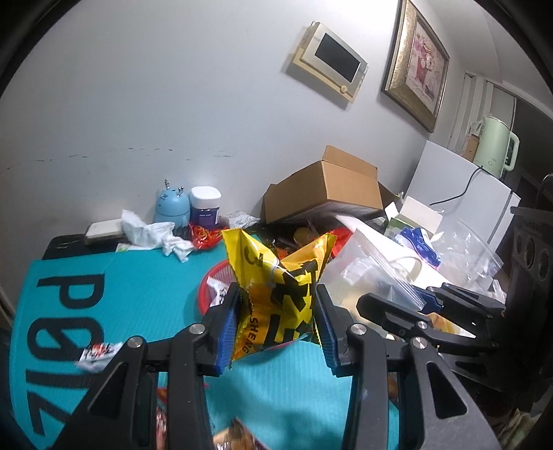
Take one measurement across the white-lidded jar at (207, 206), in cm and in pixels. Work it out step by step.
Physical size ≈ 6.7 cm
Edges: (190, 205), (219, 208)
Size in pixels = sqrt((219 - 190)^2 + (208 - 205)^2) = 29 px
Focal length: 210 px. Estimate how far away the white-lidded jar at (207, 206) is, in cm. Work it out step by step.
Distance = focal length * physical size / size in pixels = 210 * 6.7 / 29 = 48.5 cm
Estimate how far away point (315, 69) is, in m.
0.407
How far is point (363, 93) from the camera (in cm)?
53.1
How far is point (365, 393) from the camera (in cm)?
4.5
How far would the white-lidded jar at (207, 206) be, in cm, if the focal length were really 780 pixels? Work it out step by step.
Distance = focal length * physical size / size in pixels = 780 * 6.7 / 29 = 180.2 cm
